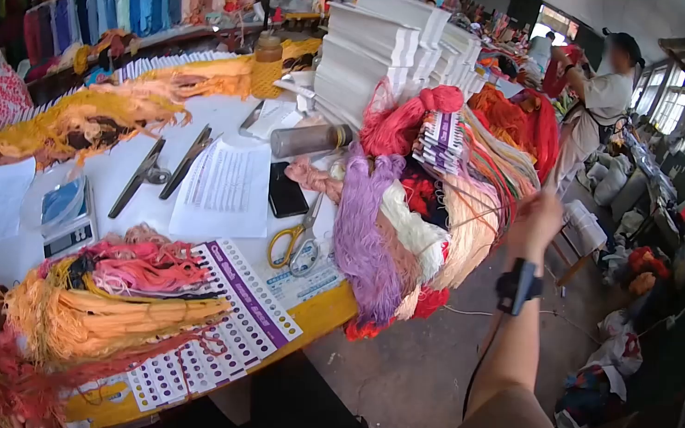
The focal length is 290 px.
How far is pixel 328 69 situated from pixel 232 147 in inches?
13.61

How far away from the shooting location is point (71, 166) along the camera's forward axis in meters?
0.502

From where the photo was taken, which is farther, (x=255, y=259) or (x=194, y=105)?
(x=194, y=105)

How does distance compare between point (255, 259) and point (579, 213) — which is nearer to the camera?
point (255, 259)

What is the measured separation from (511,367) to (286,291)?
1.269 ft

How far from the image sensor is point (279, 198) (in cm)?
61.4

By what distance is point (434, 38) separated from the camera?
60.4 cm

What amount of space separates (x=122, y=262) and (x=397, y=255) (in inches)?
20.49

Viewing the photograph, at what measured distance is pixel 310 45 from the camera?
1.063 metres

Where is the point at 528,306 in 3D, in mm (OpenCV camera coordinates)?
(248, 126, 305)

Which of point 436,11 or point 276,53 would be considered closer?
point 436,11

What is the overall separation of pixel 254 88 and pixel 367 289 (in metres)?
0.758

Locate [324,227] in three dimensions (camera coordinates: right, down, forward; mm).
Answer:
(-37, 29, 596)

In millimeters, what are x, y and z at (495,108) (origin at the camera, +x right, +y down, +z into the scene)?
(703, -464, 1099)

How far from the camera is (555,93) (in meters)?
1.307

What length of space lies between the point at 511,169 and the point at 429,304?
508mm

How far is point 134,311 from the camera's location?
1.142 feet

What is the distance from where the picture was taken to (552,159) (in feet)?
3.919

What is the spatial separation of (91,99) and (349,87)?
2.548ft

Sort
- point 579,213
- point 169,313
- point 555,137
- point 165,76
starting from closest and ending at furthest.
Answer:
point 169,313 → point 165,76 → point 555,137 → point 579,213

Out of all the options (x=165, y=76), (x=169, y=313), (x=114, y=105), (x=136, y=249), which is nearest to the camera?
(x=169, y=313)

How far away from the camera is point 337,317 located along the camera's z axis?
483 mm

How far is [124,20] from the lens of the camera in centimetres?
134.5
